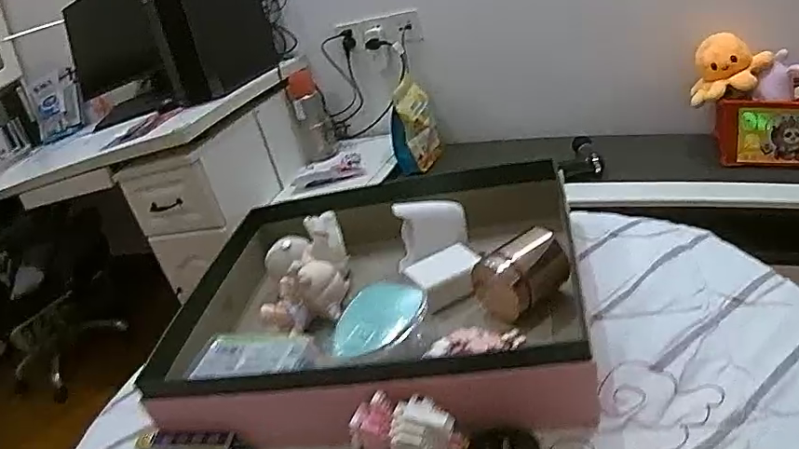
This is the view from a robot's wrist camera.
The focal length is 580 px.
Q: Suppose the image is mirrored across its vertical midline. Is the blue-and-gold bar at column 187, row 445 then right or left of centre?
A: right
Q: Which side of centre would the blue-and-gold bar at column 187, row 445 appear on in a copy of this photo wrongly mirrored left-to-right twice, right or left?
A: left
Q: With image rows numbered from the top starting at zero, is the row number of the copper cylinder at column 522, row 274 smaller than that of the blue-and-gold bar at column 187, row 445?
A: yes
